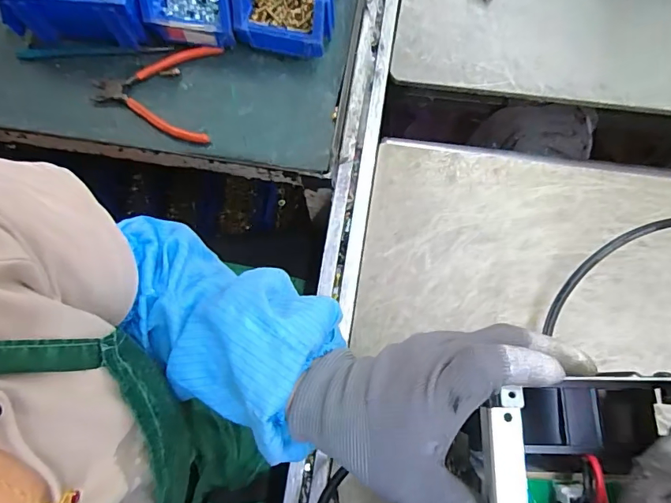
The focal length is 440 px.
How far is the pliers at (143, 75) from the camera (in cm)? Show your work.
Opposite edges: (94, 100), (224, 51)
Real span across the view: about 15.6 cm
Span in pixels = sqrt((224 - 94)^2 + (100 - 51)^2) = 139 px
Distance from the camera = focal length * real span / span in pixels = 440 * 15.6 / 139 = 49.4 cm
